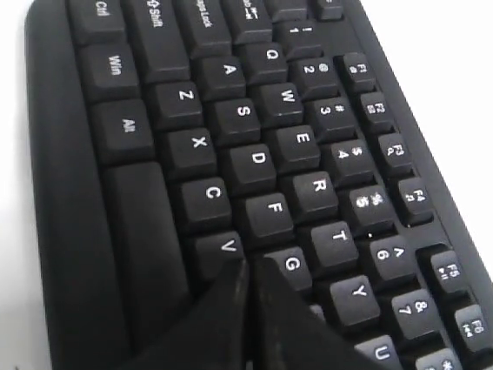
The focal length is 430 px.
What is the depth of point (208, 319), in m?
0.081
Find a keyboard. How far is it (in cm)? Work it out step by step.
Position in the image: (209, 134)
Edges: (36, 208), (456, 208)
Size in pixels = 456 - 36 = 420 px
Physical size: about 14.7 cm
Distance from the camera = focal length * physical size / size in pixels = 430 * 14.7 / 420 = 15.1 cm
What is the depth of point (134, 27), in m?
0.157
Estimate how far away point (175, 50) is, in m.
0.157
